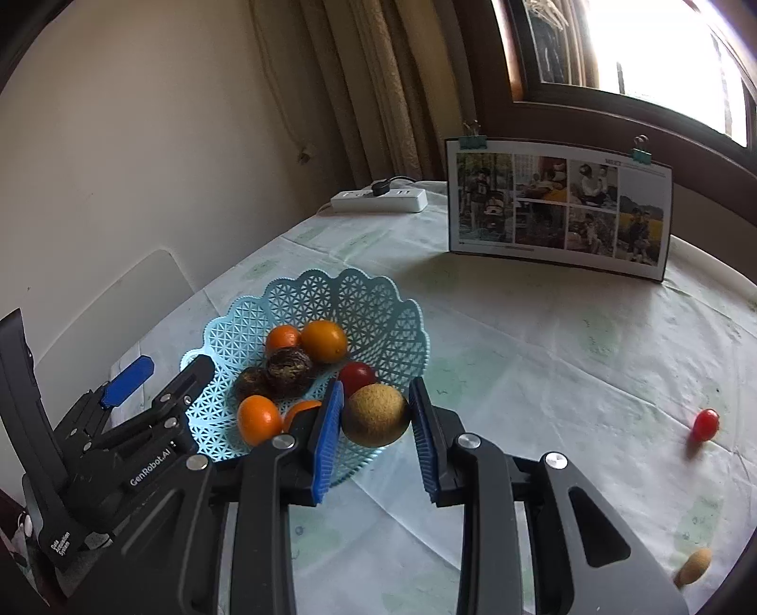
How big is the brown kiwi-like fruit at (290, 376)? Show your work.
True size ≈ 4.1 cm
Endpoints: (287, 346), (292, 396)
Size in the image = √((292 − 287)² + (396 − 346)²) = 50 px
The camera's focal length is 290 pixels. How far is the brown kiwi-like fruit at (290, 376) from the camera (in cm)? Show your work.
Distance = focal length × true size ÷ size in the image = 290 × 4.1 ÷ 50 = 23.8 cm
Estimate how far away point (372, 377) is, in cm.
21.4
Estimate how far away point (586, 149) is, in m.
0.220
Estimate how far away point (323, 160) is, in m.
0.800
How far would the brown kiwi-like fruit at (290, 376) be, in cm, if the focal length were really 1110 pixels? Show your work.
Distance = focal length × true size ÷ size in the image = 1110 × 4.1 ÷ 50 = 91.0 cm
